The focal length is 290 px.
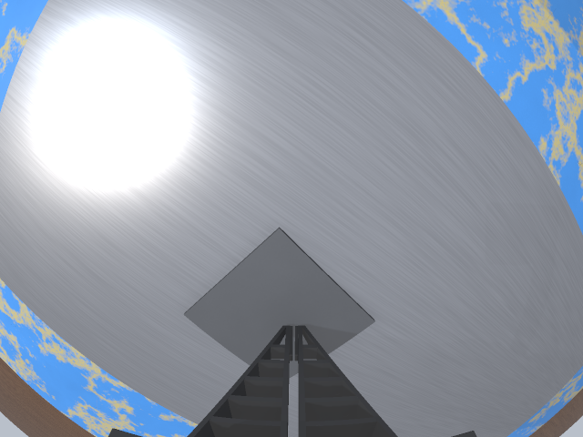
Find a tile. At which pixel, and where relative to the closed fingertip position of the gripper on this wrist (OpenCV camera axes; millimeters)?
[277,301], offset (-8, -15, -2)

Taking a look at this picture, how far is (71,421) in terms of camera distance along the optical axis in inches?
57.22

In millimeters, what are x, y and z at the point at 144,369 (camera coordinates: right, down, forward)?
(-100, 102, 162)

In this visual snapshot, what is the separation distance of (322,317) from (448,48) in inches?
5.72

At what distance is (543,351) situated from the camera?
6.41 inches

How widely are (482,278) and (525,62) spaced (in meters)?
0.123

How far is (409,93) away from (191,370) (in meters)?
0.196

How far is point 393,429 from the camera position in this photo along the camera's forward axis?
18.2 cm

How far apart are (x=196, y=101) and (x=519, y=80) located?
0.161m

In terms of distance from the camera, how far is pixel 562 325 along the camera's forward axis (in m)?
0.155

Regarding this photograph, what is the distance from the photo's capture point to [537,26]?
95 millimetres

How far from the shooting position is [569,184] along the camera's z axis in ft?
0.399

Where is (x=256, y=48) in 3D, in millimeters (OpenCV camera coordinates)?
(-15, -71, 107)

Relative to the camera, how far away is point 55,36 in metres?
0.099

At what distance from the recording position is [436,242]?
132 mm
